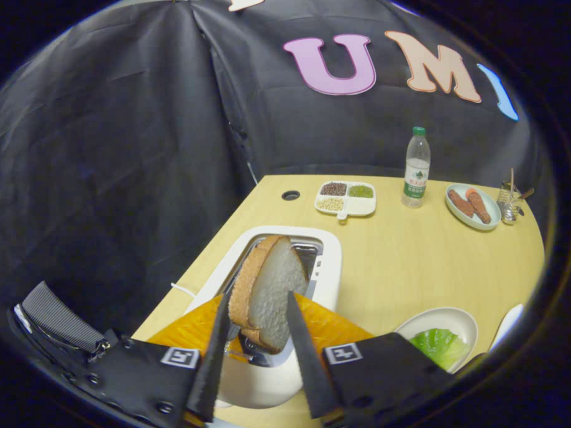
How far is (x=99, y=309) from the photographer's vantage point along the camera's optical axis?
388 millimetres

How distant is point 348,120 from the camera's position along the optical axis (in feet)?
2.134

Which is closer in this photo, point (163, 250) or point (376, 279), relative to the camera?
point (376, 279)

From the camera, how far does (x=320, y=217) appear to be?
1.679 feet

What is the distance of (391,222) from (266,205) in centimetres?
35.6

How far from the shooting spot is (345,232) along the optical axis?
17.66 inches

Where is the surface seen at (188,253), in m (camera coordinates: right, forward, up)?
(-0.369, 0.705, -0.175)

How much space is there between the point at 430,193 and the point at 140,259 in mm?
983

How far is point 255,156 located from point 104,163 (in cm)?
57.2

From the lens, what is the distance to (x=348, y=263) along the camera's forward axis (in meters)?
0.370

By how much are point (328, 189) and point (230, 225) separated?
30.9cm

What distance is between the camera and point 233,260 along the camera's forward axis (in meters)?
0.206

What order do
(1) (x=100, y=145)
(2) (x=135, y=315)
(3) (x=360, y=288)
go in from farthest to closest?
(2) (x=135, y=315), (1) (x=100, y=145), (3) (x=360, y=288)

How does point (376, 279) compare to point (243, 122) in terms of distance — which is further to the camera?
point (243, 122)

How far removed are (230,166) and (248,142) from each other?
0.447ft

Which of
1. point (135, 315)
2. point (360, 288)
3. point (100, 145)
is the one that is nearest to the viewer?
point (360, 288)

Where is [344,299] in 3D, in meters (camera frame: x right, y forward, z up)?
(0.102, 0.302, -0.160)

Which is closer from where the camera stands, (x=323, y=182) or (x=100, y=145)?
(x=100, y=145)

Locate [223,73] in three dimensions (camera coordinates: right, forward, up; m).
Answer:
(-0.212, 0.579, 0.630)

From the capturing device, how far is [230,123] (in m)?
0.719

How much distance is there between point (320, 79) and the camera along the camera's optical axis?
1.890 ft

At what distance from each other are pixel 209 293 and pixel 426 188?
0.689 m

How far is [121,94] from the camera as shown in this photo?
13.53 inches
